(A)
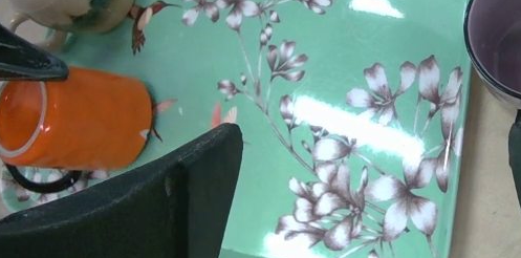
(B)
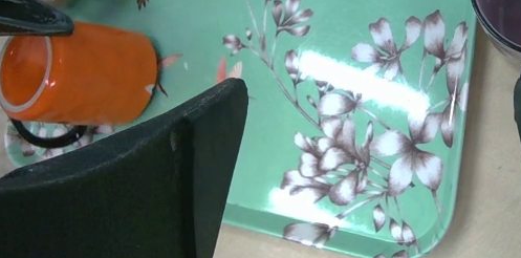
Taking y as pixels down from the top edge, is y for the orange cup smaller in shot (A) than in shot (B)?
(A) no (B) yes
A
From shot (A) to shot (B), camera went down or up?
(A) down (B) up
A
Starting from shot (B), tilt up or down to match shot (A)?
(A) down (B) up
B
